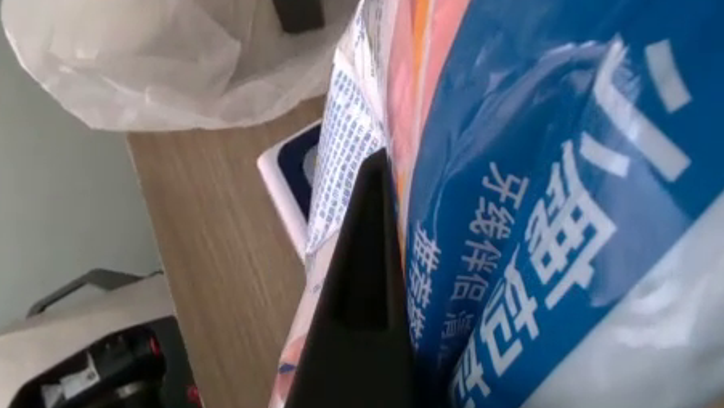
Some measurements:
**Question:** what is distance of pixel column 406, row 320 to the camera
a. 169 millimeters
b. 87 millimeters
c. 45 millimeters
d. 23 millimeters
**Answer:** b.

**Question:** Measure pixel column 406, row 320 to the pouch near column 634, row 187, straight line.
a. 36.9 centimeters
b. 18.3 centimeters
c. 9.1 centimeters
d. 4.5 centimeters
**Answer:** d.

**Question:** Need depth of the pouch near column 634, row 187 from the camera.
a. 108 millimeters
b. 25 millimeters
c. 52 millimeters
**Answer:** c.

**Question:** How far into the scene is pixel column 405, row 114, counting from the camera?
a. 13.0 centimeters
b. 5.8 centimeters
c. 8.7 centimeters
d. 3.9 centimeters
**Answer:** c.

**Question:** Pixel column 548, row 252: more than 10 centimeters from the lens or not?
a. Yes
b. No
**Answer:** b.

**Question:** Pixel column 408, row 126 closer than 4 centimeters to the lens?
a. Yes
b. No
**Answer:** b.

